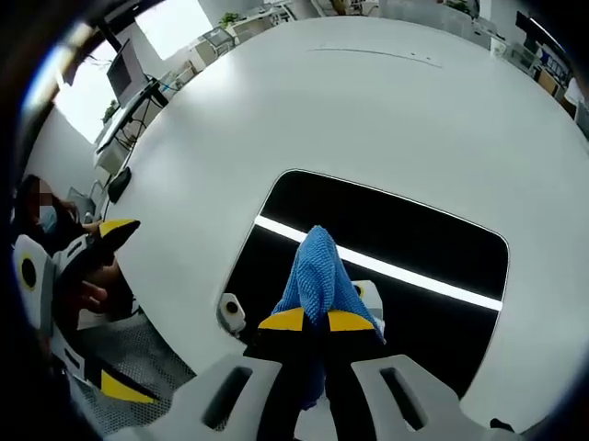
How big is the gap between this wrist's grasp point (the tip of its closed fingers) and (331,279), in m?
0.039

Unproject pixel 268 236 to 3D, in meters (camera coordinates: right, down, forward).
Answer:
(-0.030, 0.012, 0.159)

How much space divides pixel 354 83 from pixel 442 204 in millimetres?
210

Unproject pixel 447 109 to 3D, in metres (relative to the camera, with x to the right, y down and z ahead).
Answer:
(0.192, -0.152, 0.172)

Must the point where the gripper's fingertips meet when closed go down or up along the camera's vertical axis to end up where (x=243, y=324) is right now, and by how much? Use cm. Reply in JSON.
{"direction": "down", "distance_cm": 2.8}

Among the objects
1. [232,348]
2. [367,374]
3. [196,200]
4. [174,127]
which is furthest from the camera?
[174,127]

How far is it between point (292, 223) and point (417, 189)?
4.45 inches

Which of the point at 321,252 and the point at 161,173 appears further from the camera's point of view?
the point at 161,173

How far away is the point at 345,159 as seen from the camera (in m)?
0.173

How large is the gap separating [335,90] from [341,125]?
3.22 inches

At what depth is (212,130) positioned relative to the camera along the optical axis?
9.83 inches

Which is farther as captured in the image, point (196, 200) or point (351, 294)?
point (196, 200)

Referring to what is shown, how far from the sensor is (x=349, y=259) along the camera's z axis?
137 millimetres

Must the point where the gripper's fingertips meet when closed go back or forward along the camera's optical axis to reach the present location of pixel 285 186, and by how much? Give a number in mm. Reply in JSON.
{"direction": "forward", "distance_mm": 46}

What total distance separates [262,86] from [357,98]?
0.563 ft

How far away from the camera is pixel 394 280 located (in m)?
0.124

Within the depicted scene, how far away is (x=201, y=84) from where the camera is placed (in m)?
0.418

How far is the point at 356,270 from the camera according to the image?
13.3 centimetres

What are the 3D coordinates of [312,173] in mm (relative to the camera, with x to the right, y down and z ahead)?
(7, -45, 173)

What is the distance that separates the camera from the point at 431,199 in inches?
5.54

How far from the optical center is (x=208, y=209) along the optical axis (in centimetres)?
19.1

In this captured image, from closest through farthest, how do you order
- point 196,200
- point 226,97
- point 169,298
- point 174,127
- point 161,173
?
1. point 169,298
2. point 196,200
3. point 161,173
4. point 226,97
5. point 174,127

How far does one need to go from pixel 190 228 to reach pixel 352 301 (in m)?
0.181

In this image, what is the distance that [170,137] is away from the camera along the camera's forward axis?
11.94 inches

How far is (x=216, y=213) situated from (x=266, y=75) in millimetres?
291

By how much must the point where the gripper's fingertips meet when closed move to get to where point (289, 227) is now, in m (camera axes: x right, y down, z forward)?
(-0.024, -0.051, 0.030)

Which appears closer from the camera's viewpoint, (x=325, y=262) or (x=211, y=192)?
(x=325, y=262)
